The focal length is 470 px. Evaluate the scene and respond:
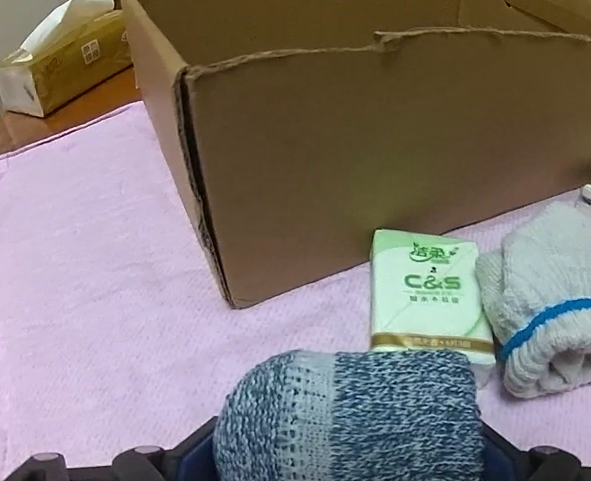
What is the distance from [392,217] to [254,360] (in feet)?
0.260

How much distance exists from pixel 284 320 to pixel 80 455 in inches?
3.77

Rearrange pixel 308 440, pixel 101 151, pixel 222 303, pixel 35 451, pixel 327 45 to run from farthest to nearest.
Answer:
pixel 327 45 → pixel 101 151 → pixel 222 303 → pixel 35 451 → pixel 308 440

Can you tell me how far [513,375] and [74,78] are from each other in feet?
1.327

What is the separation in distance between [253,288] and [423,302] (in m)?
0.067

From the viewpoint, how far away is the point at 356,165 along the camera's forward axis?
16.1cm

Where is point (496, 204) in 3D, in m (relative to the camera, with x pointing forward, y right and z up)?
(0.214, 0.098, 0.020)

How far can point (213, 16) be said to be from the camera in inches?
11.69

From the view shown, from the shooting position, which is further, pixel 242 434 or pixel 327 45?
pixel 327 45

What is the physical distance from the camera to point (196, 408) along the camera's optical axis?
0.514ft

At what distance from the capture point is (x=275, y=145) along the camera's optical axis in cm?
14.3

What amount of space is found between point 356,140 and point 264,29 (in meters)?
0.211

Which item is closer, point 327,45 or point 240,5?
point 240,5

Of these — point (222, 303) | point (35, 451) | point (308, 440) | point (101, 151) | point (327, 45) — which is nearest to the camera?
point (308, 440)

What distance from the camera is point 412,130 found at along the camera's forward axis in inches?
6.24

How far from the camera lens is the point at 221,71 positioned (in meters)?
0.120

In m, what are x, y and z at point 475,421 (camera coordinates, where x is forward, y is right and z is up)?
(0.110, 0.048, -0.047)

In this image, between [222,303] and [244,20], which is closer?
[222,303]

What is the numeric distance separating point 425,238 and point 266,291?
6.9 centimetres

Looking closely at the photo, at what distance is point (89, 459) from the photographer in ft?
0.467

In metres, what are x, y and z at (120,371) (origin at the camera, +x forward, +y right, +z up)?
(0.169, -0.070, -0.049)

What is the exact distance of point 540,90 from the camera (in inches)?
6.58

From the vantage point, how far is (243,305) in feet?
0.615
